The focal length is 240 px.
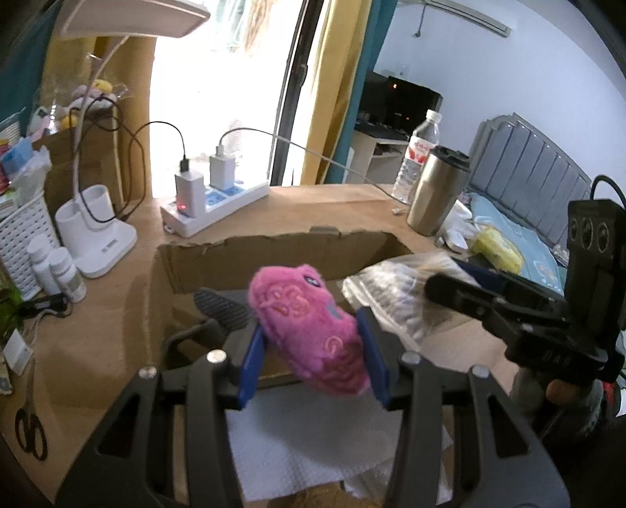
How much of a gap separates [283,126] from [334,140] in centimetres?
31.4

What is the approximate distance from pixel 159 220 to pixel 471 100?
2.249 meters

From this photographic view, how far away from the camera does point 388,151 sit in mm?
1376

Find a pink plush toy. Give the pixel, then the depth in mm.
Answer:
[309, 332], 96 mm

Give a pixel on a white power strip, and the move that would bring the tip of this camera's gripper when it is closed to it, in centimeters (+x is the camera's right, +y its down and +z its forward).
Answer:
[215, 207], offset (-13.7, -10.0, 19.2)

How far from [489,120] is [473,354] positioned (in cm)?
210.7

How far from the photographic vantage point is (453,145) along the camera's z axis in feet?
5.440

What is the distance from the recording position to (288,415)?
6.21 inches

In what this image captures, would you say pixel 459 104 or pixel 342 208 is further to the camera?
pixel 459 104

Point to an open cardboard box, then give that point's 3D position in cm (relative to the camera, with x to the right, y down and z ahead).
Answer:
[274,250], at (-3.6, -0.2, 23.2)

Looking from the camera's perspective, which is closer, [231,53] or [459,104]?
[231,53]

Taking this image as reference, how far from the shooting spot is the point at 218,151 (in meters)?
0.333

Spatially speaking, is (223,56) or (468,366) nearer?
(468,366)

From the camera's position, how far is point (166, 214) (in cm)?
29.4

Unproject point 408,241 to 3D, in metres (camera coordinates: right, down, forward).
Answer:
(0.173, -0.021, 0.403)

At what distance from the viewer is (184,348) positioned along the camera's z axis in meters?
0.179

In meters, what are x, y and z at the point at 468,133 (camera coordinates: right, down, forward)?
(1.344, -1.016, 1.534)

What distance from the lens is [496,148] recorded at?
1.440 m

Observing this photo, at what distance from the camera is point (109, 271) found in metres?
0.219

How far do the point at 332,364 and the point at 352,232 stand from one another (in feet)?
0.592
